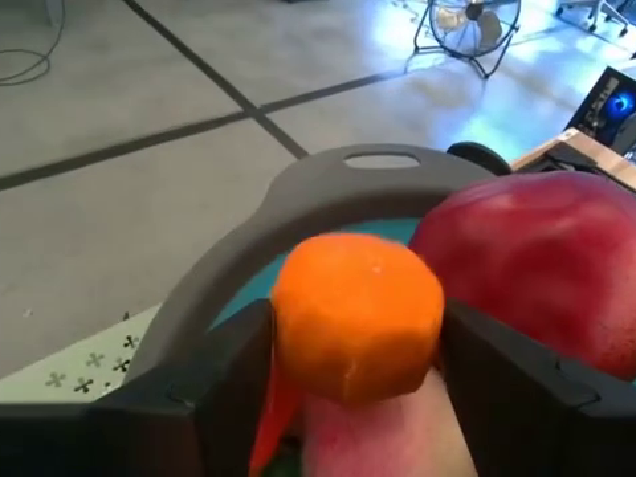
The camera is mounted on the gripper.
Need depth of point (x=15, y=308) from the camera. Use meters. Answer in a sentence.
The distance from the camera to point (x=15, y=308) is 1.315 meters.
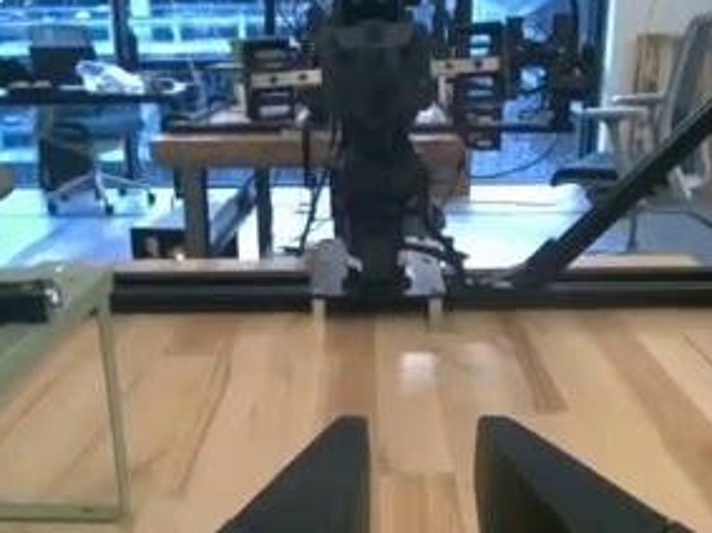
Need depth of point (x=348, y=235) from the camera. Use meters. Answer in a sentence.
The distance from the camera to point (x=348, y=235) is 0.764 meters.
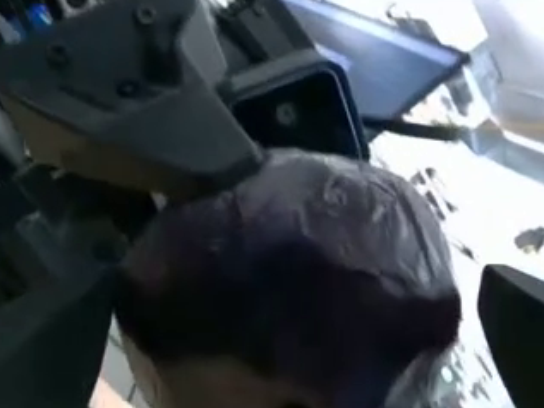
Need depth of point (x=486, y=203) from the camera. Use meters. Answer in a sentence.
The distance from the camera to point (x=486, y=203) is 4.665 meters.
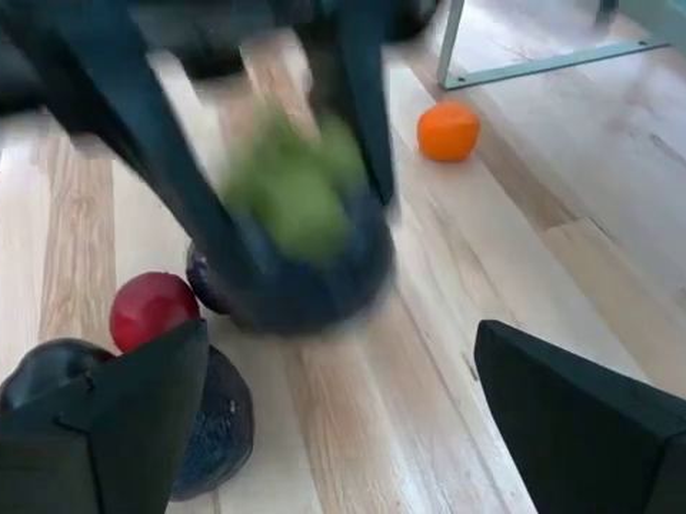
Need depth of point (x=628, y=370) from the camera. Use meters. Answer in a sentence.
The distance from the camera to point (x=628, y=370) is 0.247 meters.
